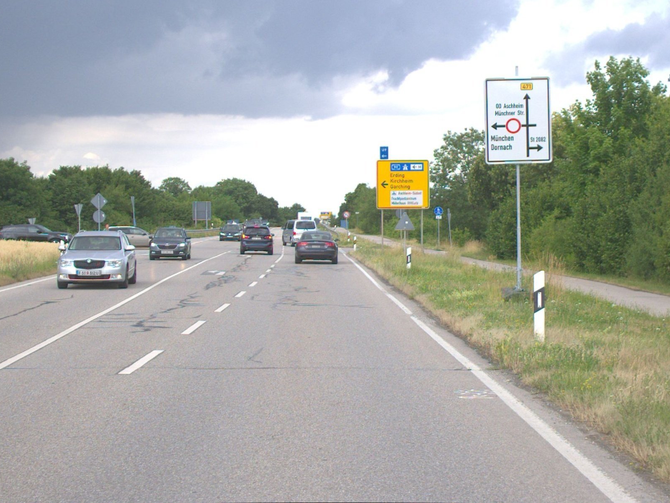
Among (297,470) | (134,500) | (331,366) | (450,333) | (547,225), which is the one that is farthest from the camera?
(547,225)

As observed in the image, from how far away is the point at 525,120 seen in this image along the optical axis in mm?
26838

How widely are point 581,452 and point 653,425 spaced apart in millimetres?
625

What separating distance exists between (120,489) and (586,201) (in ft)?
168

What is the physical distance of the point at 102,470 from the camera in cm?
898

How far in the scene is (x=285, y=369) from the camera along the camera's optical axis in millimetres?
15431

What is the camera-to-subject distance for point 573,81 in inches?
1056

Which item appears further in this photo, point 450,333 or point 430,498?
point 450,333

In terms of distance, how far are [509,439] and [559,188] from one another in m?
55.6

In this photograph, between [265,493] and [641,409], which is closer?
[265,493]

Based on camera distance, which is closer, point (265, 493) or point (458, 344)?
point (265, 493)

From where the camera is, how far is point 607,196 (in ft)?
167

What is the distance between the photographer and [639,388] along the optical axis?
12.1 metres

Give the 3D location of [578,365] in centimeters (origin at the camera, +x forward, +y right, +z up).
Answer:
(1365, 232, -108)

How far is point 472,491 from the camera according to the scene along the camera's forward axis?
8.36m

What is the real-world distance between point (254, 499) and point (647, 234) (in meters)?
39.6

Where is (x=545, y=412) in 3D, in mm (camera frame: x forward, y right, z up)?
(12009, 1755, -1333)

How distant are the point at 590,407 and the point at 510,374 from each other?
3.28 m

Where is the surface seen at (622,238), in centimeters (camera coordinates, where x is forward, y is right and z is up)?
(4710, 944, 42)

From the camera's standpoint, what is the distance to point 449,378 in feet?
48.2

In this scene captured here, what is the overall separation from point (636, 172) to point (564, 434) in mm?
39227

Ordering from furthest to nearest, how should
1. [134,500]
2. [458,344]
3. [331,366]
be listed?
[458,344] > [331,366] > [134,500]

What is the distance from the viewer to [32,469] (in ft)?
29.5
